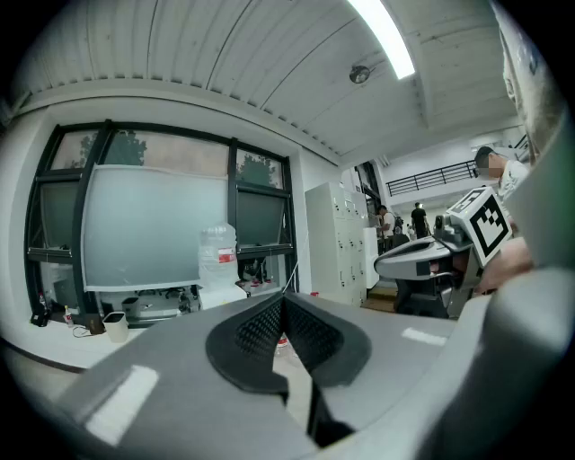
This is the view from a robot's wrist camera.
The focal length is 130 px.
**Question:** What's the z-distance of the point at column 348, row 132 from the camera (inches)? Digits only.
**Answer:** 77.6

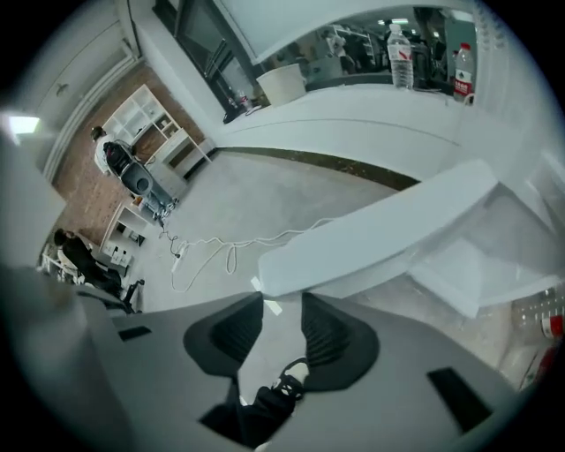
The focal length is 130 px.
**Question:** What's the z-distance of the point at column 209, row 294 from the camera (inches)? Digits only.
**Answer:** 23.8

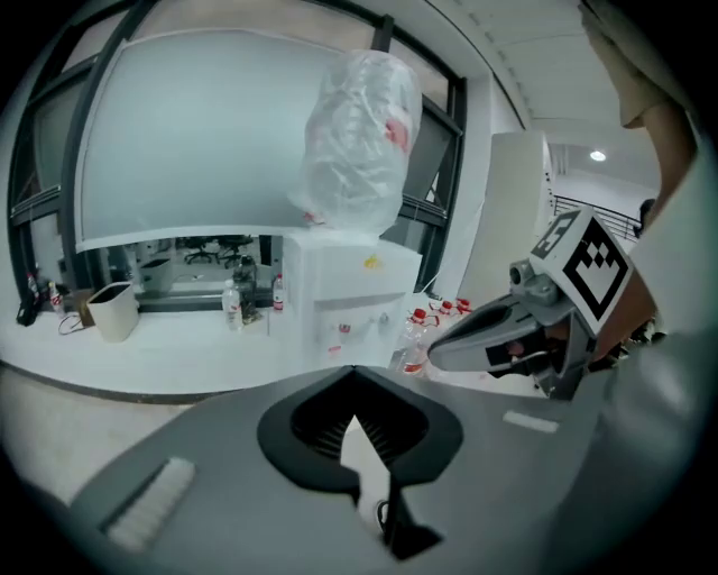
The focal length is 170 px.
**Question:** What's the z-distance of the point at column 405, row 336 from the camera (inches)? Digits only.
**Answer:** 35.4

